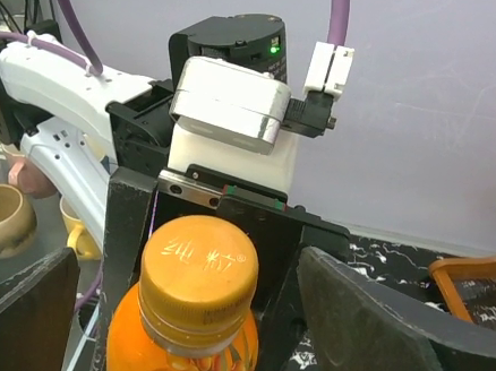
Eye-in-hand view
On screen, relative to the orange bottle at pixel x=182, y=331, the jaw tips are higher.
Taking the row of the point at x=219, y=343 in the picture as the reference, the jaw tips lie above it.
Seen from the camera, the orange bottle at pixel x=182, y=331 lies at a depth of 144 mm.
